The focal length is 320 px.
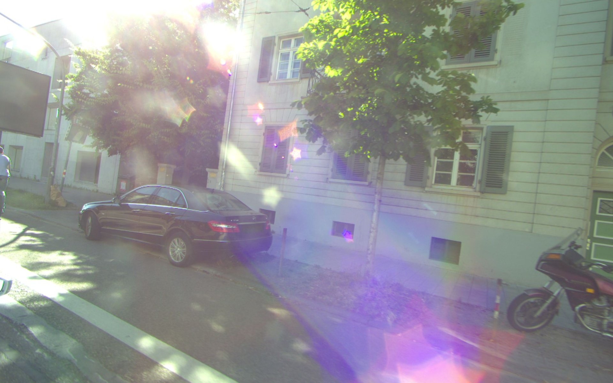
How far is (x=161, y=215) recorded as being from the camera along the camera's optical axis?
612 cm

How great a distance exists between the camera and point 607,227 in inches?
292

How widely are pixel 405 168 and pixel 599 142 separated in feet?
14.3

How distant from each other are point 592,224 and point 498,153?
265 centimetres

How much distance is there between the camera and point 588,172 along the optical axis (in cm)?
711

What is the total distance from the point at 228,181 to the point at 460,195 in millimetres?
8354

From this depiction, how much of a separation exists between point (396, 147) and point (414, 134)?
406 mm

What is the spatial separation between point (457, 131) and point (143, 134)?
42.5 feet

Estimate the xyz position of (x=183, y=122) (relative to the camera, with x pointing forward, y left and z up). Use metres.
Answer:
(13.35, 5.26, 3.16)

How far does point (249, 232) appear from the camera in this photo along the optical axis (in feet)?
20.2

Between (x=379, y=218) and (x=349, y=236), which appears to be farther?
(x=349, y=236)

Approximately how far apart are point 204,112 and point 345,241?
7.34 m

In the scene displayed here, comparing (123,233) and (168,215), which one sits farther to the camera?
(123,233)

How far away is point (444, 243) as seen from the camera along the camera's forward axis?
8.70 m

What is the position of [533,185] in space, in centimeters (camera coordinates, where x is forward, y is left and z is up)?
(763, -545, 35)

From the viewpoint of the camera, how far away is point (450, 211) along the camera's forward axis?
27.9ft

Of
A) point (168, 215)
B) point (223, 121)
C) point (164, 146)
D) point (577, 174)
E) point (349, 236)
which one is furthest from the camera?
point (223, 121)

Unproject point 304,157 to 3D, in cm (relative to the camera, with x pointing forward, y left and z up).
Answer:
(1089, 11, 141)

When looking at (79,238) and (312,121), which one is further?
(79,238)

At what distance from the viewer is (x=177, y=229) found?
583 centimetres

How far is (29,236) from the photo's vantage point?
695cm

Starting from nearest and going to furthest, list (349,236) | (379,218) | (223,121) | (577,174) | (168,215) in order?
(379,218) < (168,215) < (577,174) < (349,236) < (223,121)

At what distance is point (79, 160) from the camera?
22.4m
